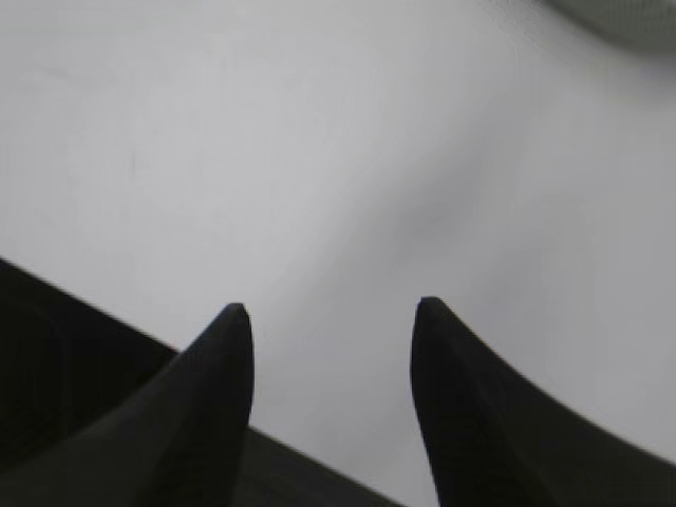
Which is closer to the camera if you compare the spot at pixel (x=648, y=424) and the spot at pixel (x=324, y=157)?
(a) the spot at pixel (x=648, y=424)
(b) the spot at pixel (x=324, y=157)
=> (b) the spot at pixel (x=324, y=157)
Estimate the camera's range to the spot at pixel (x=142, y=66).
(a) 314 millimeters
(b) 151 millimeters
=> (a) 314 millimeters
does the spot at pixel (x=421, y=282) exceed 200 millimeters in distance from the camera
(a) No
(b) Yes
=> (b) Yes
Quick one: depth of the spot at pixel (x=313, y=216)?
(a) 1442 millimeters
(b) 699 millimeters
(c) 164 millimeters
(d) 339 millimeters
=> (d) 339 millimeters
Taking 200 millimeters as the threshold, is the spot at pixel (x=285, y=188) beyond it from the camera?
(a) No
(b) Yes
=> (b) Yes
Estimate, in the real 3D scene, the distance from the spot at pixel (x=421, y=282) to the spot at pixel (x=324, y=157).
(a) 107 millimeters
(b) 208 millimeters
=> (a) 107 millimeters
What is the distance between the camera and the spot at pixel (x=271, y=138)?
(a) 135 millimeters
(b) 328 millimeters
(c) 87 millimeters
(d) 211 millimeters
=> (b) 328 millimeters
